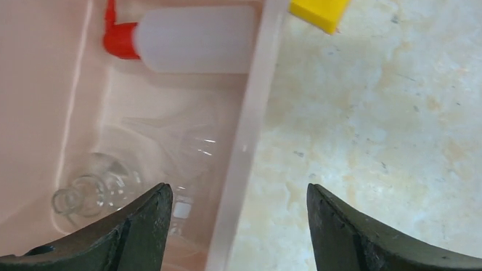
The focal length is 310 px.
In the photo, the flask at <88, 192> is found to the left of the gripper.
The along-axis distance from the fingertips to the flask at <88, 192> works out to 10.8 centimeters.
The left/right gap between the gripper fingers and the bin at <244, 144> measures 0.4 centimeters right.
The fingertips would come level with the bin at <244, 144> after a forward move of 3.9 centimeters.
